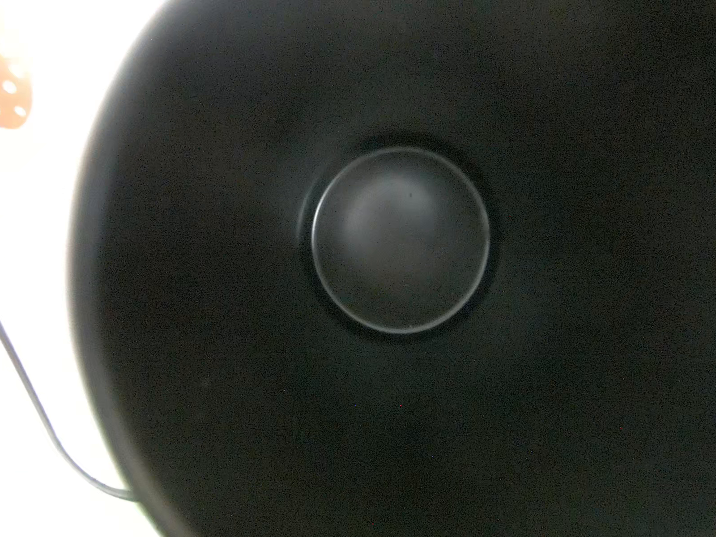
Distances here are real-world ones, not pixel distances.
Report the point-to-point distance between the spot at pixel (23,282) and the spot at pixel (74,95).
Taking depth into account, the spot at pixel (23,282) and the spot at pixel (74,95) are 8.0 cm apart.

Distance, the spot at pixel (47,148) to the spot at pixel (16,148)?
The spot at pixel (16,148) lies at a distance from the spot at pixel (47,148) of about 1.4 cm.

Need depth of the spot at pixel (21,494) from the camera.
By my estimate, the spot at pixel (21,494) is 17.3 cm from the camera.

Using depth, how far is the spot at pixel (427,425) from the spot at pixel (32,83)?
distance from the spot at pixel (427,425) to the spot at pixel (32,83) is roughly 19.3 cm

From the camera's point of view, is the spot at pixel (23,282) or the spot at pixel (427,425) farther away?
Of the spot at pixel (427,425) and the spot at pixel (23,282), the more distant from the viewpoint is the spot at pixel (23,282).

Guess how far the spot at pixel (16,148) is from the lens.
The camera is separated from the spot at pixel (16,148) by 13.1 cm.

